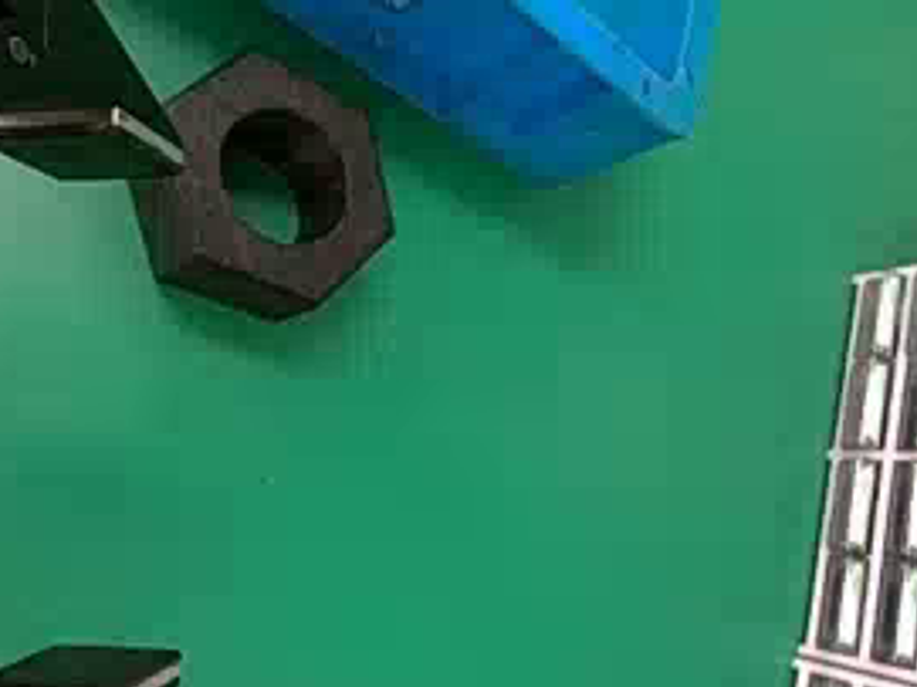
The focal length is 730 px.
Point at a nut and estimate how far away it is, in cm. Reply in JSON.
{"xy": [353, 218], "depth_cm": 28.8}
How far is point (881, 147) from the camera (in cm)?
68.0
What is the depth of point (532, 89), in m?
0.327
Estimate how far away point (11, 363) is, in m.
0.257
